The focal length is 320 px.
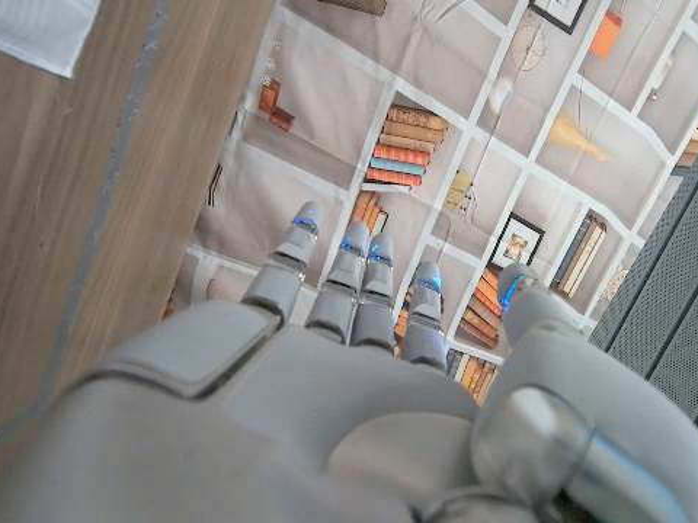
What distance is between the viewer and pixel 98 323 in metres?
0.39

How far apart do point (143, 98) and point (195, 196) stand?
0.22 m

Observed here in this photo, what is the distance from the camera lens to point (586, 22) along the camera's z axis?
529 millimetres

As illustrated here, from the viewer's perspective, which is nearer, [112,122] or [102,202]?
[112,122]

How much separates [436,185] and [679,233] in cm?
134.8

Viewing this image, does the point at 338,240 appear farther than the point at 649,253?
No

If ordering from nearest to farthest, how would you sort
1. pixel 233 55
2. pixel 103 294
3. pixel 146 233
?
pixel 103 294, pixel 146 233, pixel 233 55

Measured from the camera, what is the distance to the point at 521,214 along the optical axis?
2.007 feet

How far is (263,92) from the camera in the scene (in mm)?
538

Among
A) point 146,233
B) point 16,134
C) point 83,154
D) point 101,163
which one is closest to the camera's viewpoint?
point 16,134

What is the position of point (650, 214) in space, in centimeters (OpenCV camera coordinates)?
(66.1, -9.7, 62.9)

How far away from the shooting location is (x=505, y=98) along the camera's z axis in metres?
0.56

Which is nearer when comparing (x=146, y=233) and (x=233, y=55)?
(x=146, y=233)

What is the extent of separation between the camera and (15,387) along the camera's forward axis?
0.965 feet

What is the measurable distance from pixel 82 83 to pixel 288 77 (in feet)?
1.14

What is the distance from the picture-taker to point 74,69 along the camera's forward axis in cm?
22.7

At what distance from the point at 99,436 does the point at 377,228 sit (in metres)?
0.56

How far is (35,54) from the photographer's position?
0.655ft

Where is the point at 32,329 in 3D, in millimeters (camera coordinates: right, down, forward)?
(-243, 49, 287)

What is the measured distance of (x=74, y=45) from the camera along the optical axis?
22.0 centimetres

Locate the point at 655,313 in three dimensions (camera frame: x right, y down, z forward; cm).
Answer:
(125.3, 19.4, 116.1)

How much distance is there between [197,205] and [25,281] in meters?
0.29

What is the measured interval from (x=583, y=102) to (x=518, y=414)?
0.73 meters
